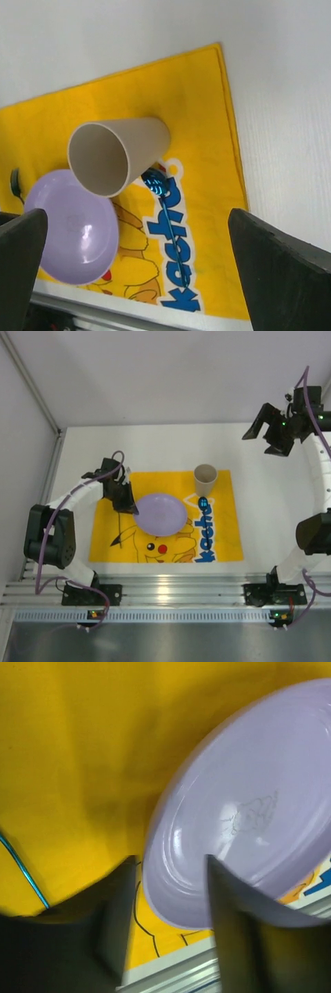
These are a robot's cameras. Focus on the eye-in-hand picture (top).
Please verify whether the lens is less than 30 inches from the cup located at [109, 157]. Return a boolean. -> true
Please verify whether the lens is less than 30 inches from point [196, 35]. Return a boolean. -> true
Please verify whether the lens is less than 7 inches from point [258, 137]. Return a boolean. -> false
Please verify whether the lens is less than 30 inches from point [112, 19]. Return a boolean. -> true
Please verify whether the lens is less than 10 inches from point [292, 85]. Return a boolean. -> false
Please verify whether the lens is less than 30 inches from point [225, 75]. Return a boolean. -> true
